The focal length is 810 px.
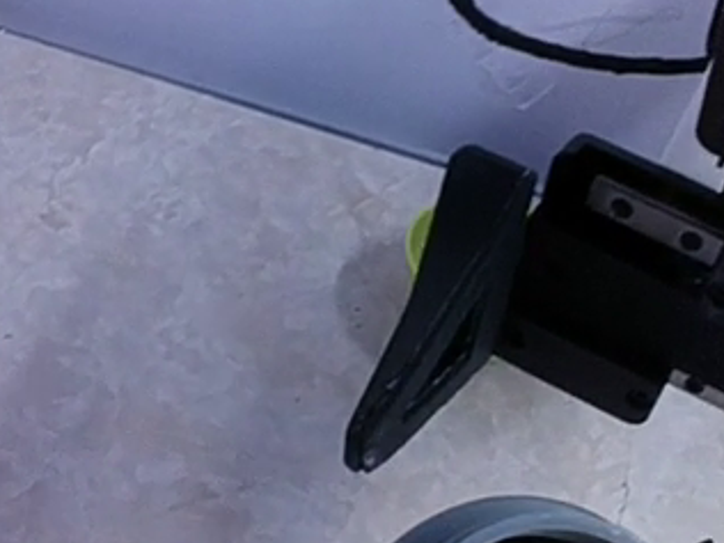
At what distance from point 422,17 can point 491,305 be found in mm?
468

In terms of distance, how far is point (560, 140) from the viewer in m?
0.654

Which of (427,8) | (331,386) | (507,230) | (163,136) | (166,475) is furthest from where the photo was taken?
(427,8)

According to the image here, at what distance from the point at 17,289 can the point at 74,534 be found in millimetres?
157

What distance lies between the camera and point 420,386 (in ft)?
0.565

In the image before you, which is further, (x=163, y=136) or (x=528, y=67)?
(x=528, y=67)

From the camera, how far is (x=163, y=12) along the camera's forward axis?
2.202 ft

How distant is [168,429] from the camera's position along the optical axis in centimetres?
39.9

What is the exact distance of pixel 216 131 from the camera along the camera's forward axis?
58.1cm

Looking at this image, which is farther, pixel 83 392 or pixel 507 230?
pixel 83 392

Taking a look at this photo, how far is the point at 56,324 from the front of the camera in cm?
43.0

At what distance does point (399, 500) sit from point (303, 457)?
53 millimetres

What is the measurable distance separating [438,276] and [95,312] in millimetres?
315

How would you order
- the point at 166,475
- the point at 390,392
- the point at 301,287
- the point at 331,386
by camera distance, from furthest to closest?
the point at 301,287 > the point at 331,386 > the point at 166,475 > the point at 390,392

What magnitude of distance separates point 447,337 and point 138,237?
0.351 meters

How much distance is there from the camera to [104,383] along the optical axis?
1.348 ft

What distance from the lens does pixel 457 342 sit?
0.185m

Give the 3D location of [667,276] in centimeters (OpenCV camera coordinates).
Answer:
(7.4, 0.2, 18.8)

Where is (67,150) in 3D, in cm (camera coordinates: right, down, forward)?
(-20.5, -7.9, 53.4)

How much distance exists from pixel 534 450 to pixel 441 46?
0.342 metres

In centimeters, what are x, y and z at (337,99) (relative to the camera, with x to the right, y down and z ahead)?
(-2.2, -14.6, 68.4)

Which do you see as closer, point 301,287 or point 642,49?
point 301,287

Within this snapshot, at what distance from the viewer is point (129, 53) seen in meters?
0.710
